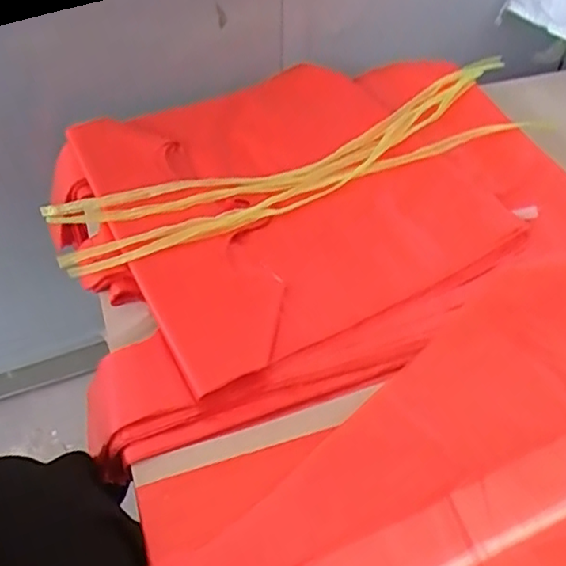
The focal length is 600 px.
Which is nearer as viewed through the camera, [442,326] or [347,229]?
[442,326]

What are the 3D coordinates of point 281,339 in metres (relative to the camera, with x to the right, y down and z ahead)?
(-0.001, 0.045, 0.473)

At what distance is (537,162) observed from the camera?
1.958ft

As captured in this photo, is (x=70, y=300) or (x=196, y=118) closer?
(x=196, y=118)

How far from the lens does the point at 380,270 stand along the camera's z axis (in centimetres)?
53.2

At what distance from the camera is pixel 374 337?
0.487 meters

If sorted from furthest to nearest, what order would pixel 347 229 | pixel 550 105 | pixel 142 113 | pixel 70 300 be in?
1. pixel 70 300
2. pixel 550 105
3. pixel 142 113
4. pixel 347 229

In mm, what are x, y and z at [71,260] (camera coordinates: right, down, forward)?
(-181, -20, 512)

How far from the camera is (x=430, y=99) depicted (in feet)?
2.181

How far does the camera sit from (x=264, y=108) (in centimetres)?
63.4

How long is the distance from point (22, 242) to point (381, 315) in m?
0.506

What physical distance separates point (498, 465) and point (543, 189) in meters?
0.290

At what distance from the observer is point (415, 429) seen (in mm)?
436

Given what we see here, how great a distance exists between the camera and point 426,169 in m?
0.603

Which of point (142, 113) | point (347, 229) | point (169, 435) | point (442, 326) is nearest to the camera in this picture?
point (169, 435)

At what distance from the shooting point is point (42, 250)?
789 millimetres

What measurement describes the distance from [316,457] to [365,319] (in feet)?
0.420

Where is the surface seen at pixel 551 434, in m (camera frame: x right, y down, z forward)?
(0.193, 0.109, 0.430)

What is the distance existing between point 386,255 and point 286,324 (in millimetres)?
120

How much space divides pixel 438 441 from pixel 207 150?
38.1 cm

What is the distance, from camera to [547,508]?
398 mm

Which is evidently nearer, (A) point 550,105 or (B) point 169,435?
(B) point 169,435

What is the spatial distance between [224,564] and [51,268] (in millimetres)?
567
